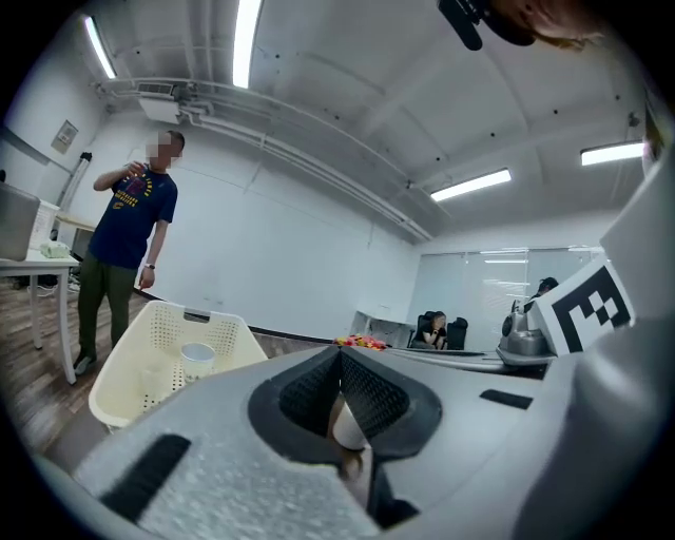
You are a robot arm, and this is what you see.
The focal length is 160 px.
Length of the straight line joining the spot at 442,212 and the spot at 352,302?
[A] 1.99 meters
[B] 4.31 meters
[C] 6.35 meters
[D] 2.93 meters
D
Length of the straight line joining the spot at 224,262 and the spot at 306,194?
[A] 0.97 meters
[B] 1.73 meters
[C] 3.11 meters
B
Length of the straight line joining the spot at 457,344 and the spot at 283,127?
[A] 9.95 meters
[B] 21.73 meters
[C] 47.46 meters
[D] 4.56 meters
D
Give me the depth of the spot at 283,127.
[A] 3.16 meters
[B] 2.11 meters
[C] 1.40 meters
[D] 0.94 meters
B
